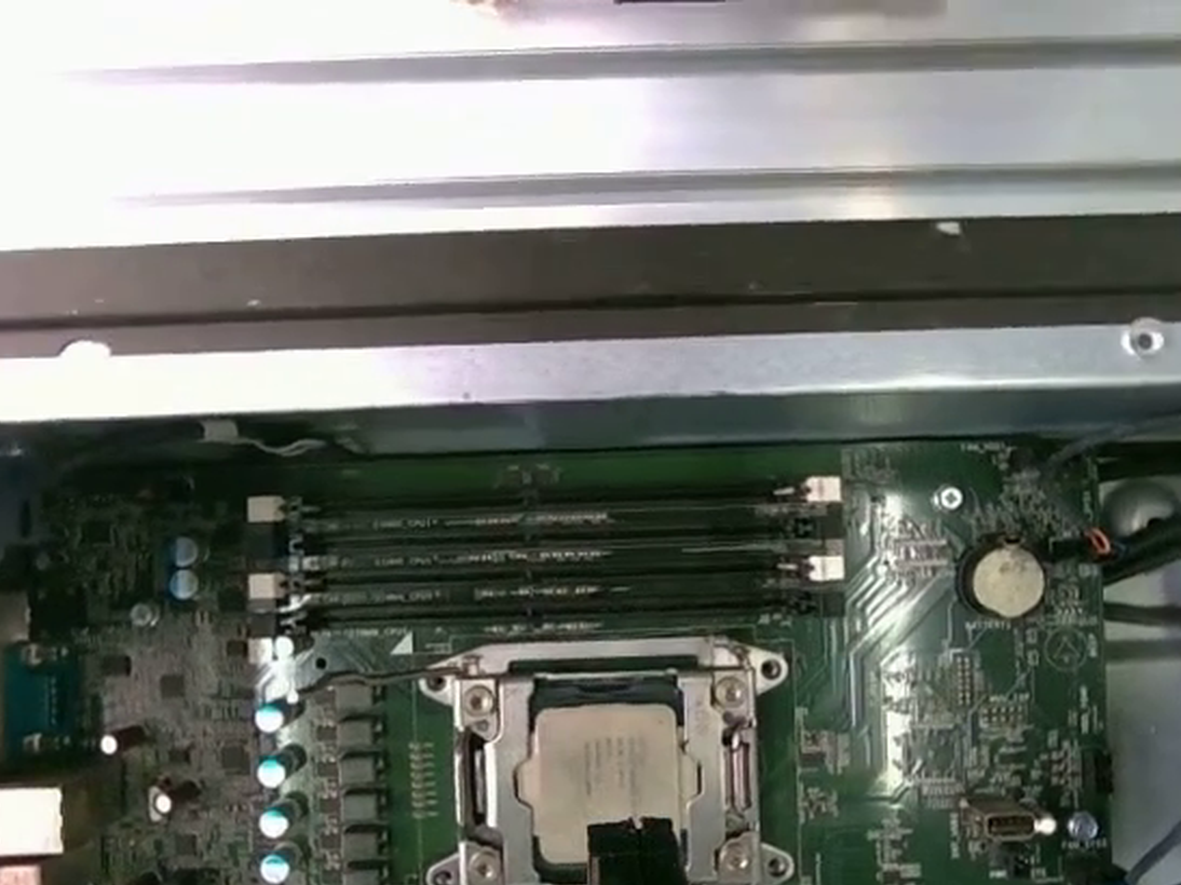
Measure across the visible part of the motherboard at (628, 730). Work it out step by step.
Actual size ≈ 30.5 cm
Opposite edges: (6, 750), (1105, 716)
Size in the image = √((1105 − 6)² + (750 − 716)²) = 1100 px
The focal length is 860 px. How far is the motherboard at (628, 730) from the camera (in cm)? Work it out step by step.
Depth = focal length × actual size ÷ size in the image = 860 × 30.5 ÷ 1100 = 23.8 cm
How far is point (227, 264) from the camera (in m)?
0.090
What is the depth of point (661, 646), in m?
0.239
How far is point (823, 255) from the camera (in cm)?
9.0
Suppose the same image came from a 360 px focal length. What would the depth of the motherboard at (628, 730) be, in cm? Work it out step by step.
Depth = focal length × actual size ÷ size in the image = 360 × 30.5 ÷ 1100 = 10.0 cm
